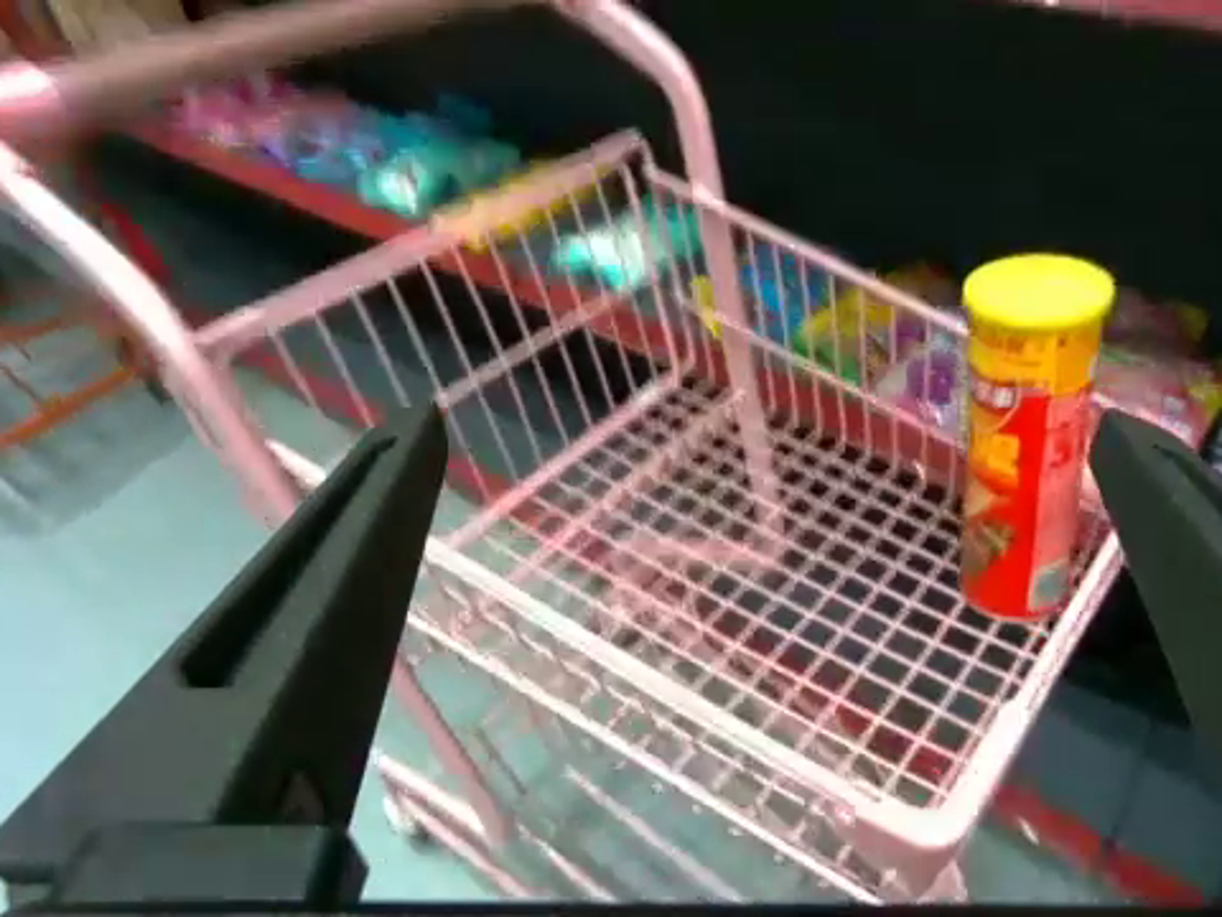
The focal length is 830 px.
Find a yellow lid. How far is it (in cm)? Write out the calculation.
Location: (1032, 291)
Opposite edges: (963, 292), (1113, 292)
Apparent size = 1113 - 963 = 150 px
Physical size ≈ 6.9 cm
Distance from the camera = focal length * physical size / apparent size = 830 * 6.9 / 150 = 38.2 cm
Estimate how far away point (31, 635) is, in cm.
133.5
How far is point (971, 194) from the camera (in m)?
0.928
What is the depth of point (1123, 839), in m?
0.912
